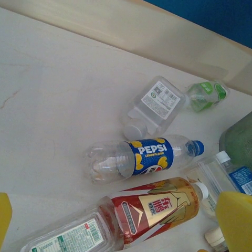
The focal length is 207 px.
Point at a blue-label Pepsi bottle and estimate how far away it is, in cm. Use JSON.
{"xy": [152, 156], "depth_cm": 31.9}
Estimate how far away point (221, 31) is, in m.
0.50
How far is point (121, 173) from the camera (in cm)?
30.1
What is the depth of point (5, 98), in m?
0.34
